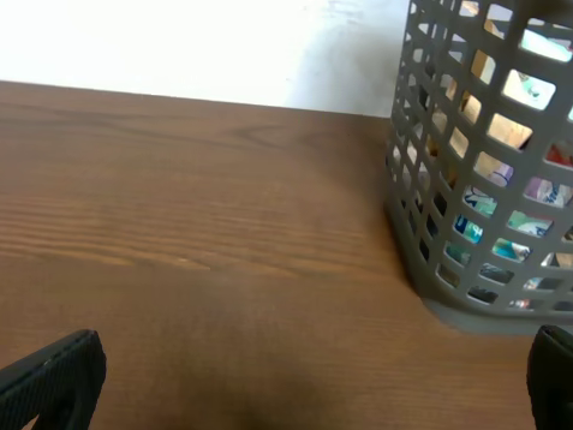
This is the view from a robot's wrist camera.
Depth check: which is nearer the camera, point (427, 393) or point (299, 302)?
point (427, 393)

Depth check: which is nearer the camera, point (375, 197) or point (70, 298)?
point (70, 298)

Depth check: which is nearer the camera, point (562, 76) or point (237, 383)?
point (562, 76)

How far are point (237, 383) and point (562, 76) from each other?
about 24.4 centimeters

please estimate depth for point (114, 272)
about 31.3 centimeters

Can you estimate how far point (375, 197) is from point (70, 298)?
about 31.4 centimeters

